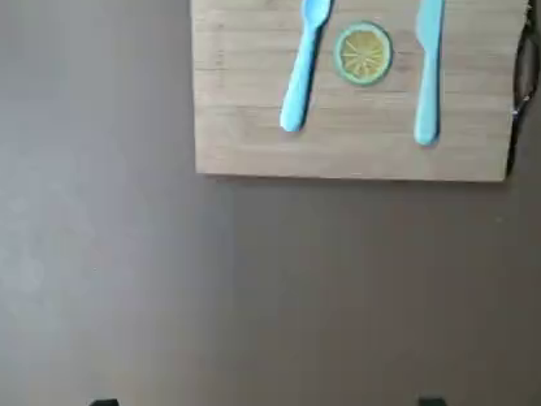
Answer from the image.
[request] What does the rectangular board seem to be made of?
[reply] Wood or bamboo
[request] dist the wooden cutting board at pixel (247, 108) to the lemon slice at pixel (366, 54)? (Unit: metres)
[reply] Somewhere around 0.132 metres.
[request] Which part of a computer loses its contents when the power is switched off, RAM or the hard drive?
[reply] RAM
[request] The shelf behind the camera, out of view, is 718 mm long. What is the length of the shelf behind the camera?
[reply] The shelf is 718 mm long.
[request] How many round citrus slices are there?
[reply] One
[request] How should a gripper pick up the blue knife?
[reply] Gently, by its handle
